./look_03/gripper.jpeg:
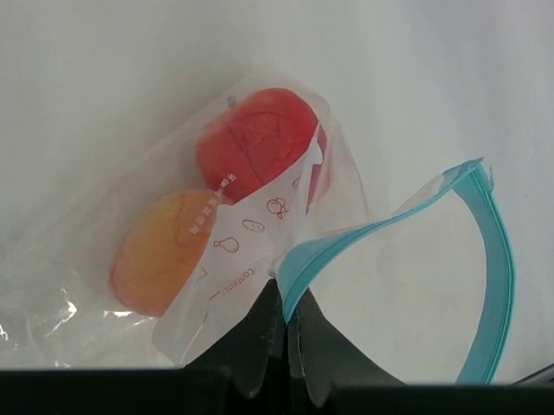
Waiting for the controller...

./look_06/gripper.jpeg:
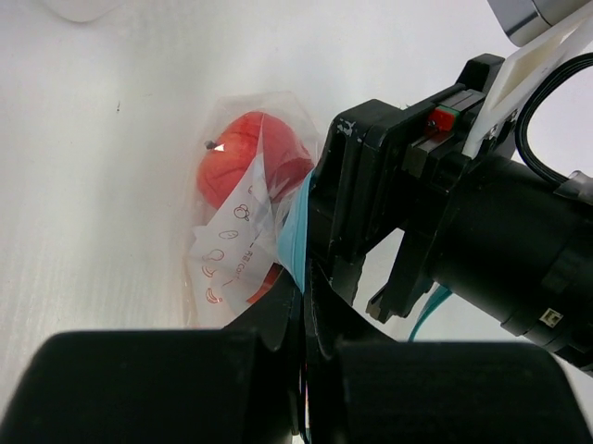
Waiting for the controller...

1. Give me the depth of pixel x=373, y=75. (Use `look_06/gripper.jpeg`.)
Pixel x=373, y=75 sits about 0.32 m away.
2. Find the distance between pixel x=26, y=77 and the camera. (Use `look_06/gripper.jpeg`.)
I'd say 0.20 m.
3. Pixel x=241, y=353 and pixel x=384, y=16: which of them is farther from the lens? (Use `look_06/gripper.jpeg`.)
It would be pixel x=384, y=16.
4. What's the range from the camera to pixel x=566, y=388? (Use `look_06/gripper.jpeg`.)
Estimated at 0.03 m.
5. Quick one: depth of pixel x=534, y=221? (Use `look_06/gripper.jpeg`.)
0.12 m from the camera.
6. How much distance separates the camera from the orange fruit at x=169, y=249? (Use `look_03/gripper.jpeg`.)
Roughly 0.21 m.
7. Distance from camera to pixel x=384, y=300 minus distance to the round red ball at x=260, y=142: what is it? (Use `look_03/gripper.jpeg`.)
By about 0.11 m.
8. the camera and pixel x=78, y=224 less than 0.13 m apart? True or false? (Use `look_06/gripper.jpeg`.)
false
